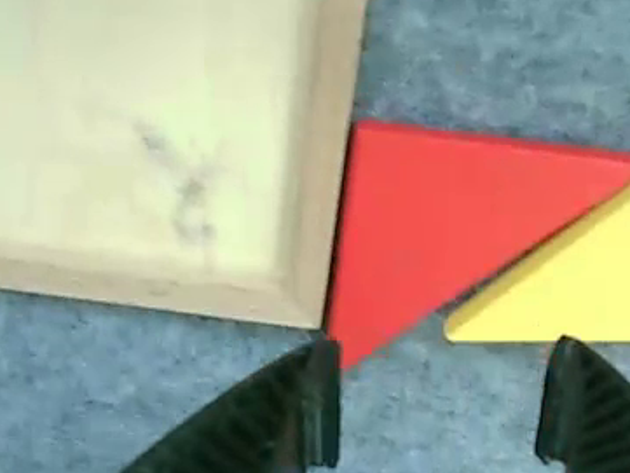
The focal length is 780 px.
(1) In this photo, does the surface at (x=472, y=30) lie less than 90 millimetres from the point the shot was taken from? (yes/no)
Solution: no
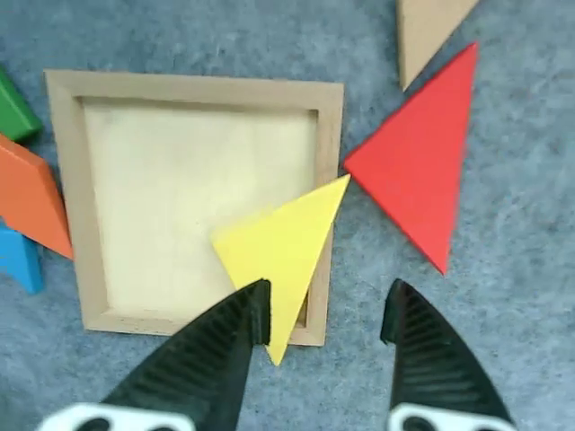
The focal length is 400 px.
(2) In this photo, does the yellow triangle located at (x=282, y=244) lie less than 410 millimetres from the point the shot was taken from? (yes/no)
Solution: yes
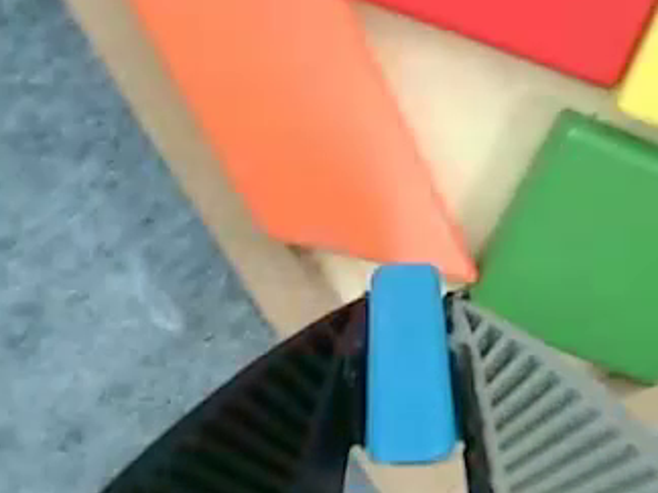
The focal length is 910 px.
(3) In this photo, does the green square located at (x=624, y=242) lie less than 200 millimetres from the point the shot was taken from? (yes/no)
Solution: yes
